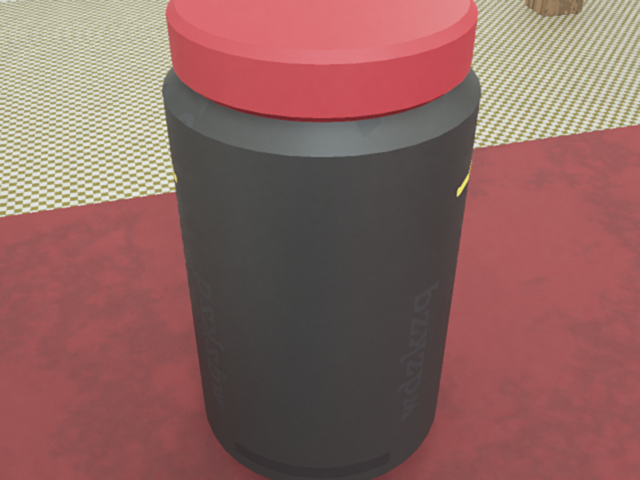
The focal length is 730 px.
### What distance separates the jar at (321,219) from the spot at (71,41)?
The distance is about 3.001 m.

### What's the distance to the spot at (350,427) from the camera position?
It's 0.193 m away.

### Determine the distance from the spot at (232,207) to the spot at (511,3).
3.386 m or so.

